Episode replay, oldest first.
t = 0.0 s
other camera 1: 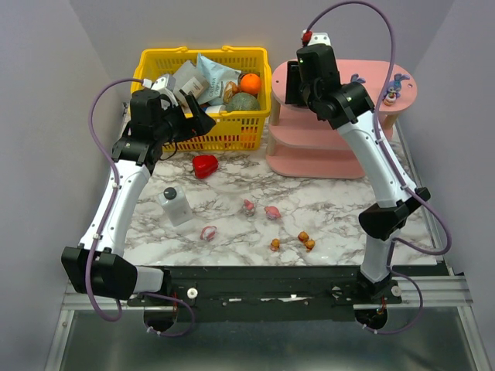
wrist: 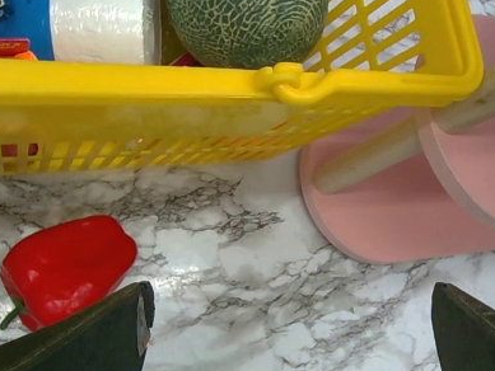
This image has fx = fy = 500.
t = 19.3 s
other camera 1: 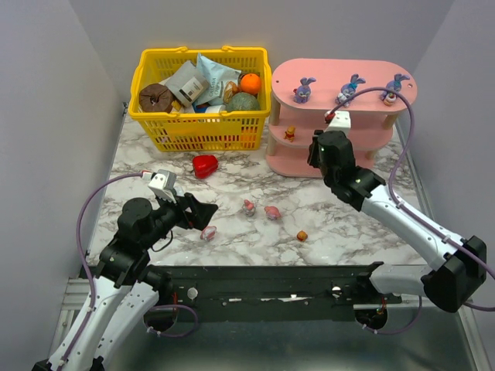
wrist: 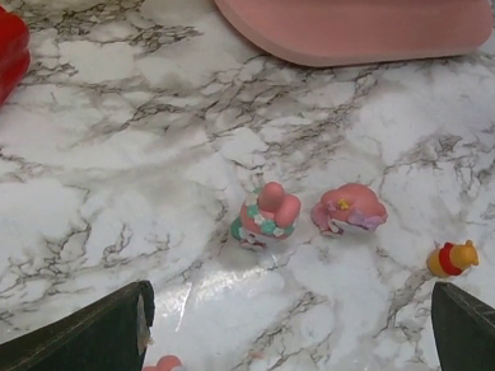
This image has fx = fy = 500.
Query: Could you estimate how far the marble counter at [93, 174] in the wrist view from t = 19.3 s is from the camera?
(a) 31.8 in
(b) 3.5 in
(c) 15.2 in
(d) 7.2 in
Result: c
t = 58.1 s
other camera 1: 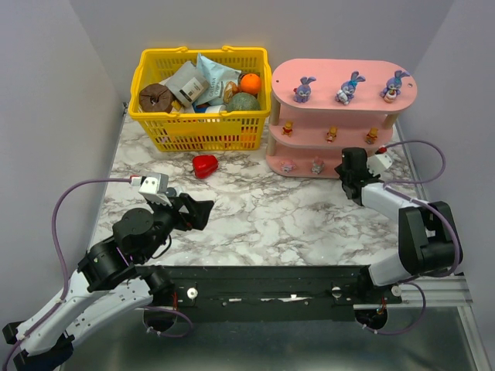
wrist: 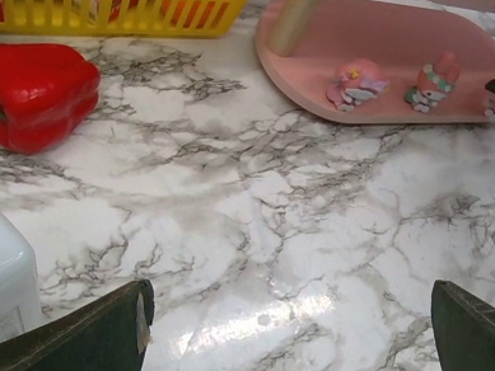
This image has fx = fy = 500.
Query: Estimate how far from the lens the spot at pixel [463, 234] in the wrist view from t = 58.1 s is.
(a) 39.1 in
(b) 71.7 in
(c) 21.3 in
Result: c
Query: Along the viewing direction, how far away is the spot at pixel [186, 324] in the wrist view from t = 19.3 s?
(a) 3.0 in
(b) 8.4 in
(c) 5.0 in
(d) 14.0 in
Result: d
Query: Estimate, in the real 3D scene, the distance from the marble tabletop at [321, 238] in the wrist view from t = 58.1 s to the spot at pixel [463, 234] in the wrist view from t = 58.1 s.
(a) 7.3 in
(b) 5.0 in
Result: a
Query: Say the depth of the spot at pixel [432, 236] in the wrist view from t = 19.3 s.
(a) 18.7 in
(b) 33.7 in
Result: a
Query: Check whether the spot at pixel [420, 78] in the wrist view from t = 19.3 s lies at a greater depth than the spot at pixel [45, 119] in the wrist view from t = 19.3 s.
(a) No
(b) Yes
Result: b
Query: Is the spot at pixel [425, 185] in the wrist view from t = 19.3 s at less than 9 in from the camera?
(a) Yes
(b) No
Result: b
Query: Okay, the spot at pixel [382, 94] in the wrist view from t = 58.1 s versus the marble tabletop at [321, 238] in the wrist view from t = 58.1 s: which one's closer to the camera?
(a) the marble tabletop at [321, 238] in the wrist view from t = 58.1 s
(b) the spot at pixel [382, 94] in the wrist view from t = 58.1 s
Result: a
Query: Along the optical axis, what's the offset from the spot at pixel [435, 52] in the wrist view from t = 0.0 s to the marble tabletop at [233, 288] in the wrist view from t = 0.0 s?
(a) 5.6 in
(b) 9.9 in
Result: a
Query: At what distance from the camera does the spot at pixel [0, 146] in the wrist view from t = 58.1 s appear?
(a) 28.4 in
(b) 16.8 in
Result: b
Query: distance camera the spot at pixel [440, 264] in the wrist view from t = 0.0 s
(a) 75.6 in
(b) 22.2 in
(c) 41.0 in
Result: b
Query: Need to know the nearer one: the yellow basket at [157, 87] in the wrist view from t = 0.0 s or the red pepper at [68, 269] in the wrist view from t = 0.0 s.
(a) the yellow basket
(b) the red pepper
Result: a
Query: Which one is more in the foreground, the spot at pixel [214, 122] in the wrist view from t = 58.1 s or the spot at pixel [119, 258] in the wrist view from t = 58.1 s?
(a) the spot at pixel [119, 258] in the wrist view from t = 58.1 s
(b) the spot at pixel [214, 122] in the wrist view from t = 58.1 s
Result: a
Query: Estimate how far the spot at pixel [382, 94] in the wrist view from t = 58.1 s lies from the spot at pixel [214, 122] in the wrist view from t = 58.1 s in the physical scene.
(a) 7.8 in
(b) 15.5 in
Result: a
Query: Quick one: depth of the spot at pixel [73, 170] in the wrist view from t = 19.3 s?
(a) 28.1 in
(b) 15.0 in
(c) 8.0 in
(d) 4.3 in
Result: b
